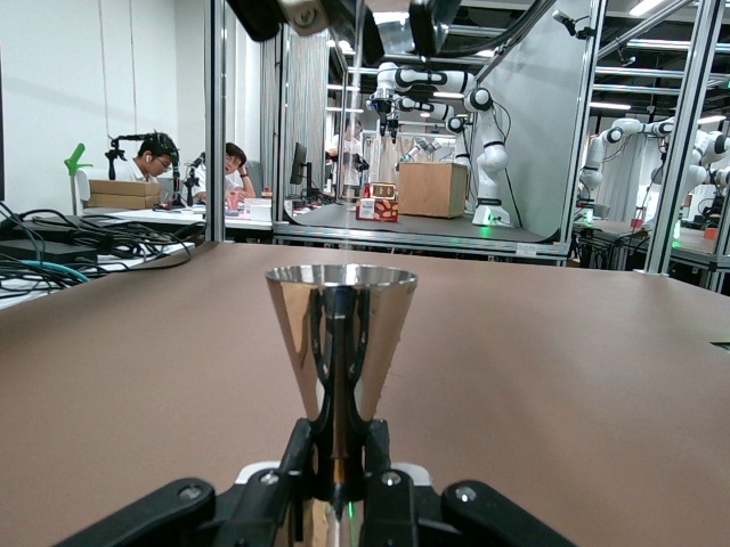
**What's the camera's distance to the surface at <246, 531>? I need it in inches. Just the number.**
3.5

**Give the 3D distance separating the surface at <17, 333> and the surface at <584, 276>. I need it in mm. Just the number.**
1096

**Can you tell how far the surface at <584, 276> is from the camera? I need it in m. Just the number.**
1.081

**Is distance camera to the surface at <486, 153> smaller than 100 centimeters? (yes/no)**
no

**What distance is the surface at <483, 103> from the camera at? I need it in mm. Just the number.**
2224

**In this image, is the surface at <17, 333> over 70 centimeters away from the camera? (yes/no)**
no

